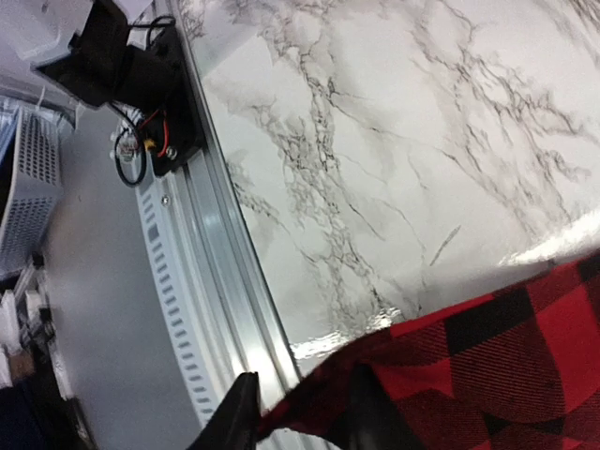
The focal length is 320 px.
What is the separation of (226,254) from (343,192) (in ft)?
0.352

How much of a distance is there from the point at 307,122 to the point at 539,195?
0.528 ft

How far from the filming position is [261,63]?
254mm

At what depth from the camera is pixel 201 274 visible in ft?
0.875

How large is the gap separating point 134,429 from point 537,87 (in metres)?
0.520

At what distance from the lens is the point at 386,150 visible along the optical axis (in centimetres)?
19.4

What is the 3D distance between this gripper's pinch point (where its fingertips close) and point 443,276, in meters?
0.116

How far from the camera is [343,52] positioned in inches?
8.44

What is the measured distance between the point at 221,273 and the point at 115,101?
0.625ft

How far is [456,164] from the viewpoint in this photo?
0.170m

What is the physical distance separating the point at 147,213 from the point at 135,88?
12.8 cm

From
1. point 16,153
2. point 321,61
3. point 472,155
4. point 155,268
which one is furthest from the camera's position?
point 16,153

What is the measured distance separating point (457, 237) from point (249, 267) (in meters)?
0.147

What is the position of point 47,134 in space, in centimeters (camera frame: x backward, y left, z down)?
(-48.1, 46.8, -16.8)

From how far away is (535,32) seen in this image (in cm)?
14.3

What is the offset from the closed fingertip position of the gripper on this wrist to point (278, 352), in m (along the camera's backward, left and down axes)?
(-0.127, 0.011, 0.042)

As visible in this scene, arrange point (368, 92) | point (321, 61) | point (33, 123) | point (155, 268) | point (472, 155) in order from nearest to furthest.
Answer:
1. point (472, 155)
2. point (368, 92)
3. point (321, 61)
4. point (155, 268)
5. point (33, 123)

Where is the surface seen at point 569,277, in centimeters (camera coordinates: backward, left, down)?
(-12.6, -14.7, 2.9)

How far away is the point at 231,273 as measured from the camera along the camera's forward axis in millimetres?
249

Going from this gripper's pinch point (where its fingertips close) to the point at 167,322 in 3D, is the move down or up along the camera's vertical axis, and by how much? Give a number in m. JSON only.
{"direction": "down", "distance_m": 0.044}

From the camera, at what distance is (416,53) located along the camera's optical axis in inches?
7.32

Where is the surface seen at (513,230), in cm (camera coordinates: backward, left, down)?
(-15.0, -12.3, 0.4)

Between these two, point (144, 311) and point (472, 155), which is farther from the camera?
point (144, 311)

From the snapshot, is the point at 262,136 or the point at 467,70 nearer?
the point at 467,70

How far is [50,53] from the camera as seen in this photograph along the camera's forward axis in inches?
6.78

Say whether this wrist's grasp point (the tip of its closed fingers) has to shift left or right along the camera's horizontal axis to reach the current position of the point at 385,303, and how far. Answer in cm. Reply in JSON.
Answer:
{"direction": "right", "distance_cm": 5.5}

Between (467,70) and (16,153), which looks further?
(16,153)
